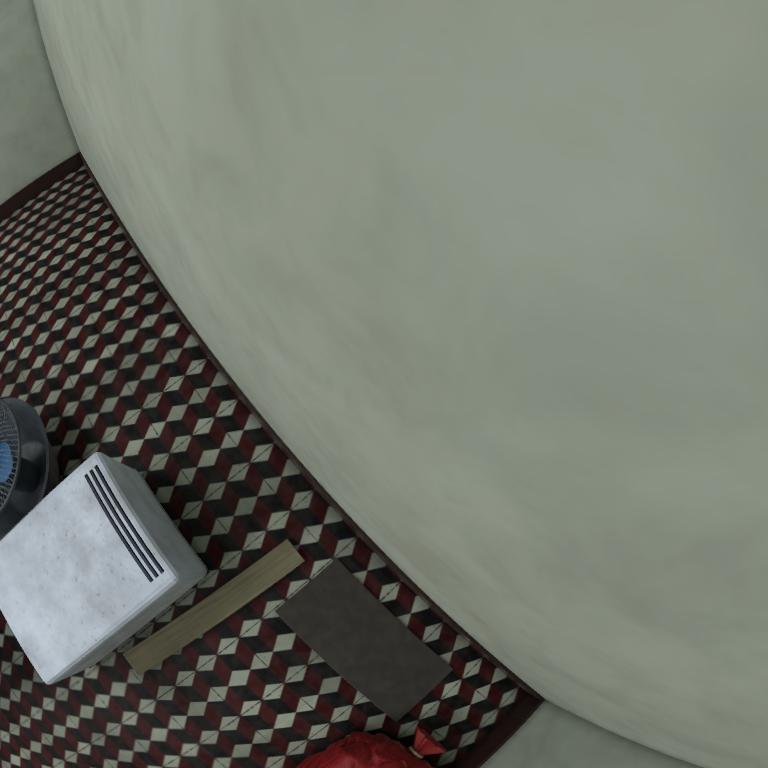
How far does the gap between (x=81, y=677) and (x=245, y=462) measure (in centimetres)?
101.8

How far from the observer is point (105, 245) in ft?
4.68

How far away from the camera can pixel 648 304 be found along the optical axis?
113 mm

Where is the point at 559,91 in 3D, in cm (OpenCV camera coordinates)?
(5.4, -9.0, 8.9)

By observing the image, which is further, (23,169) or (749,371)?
(23,169)

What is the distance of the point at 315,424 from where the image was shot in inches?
24.88

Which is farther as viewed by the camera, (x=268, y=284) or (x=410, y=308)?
(x=268, y=284)

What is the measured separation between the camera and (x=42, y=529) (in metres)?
0.72

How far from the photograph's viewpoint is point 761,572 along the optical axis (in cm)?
11.7

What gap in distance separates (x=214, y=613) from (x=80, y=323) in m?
1.23

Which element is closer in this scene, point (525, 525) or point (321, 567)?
point (525, 525)

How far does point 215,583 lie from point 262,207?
3.721 feet

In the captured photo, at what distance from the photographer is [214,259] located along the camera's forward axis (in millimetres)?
498

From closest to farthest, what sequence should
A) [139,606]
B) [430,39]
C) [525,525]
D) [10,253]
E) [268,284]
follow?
1. [430,39]
2. [525,525]
3. [268,284]
4. [139,606]
5. [10,253]

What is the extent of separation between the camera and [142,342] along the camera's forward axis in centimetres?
128.5

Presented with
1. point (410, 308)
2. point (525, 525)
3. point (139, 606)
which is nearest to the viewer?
point (410, 308)

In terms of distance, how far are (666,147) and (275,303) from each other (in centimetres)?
38.7

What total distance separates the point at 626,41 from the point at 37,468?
1.66 metres

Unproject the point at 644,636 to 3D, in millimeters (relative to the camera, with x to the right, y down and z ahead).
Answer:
(228, 221, 241)

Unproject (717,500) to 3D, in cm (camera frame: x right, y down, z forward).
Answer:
(15.0, 5.3, 12.7)

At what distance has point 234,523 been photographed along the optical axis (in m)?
1.11

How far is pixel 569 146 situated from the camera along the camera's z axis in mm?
100

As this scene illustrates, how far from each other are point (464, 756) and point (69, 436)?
1778mm
